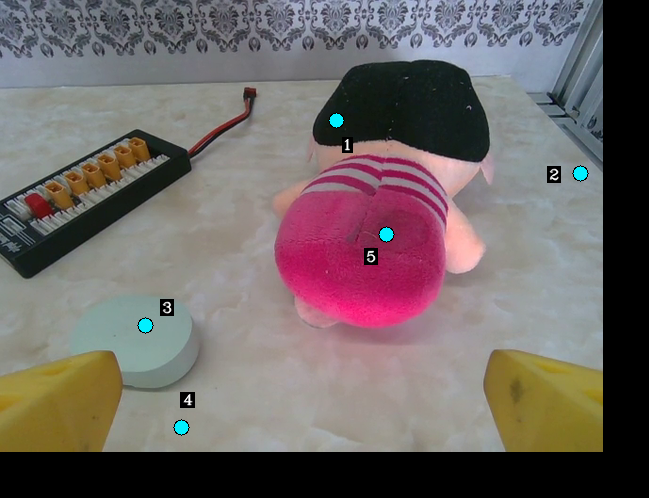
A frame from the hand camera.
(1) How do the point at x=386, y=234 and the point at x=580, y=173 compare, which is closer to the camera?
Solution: The point at x=386, y=234.
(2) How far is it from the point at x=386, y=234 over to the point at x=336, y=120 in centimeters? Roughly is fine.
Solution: About 10 centimetres.
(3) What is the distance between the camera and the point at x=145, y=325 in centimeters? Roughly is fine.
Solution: About 18 centimetres.
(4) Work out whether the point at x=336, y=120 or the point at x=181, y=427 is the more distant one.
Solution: The point at x=336, y=120.
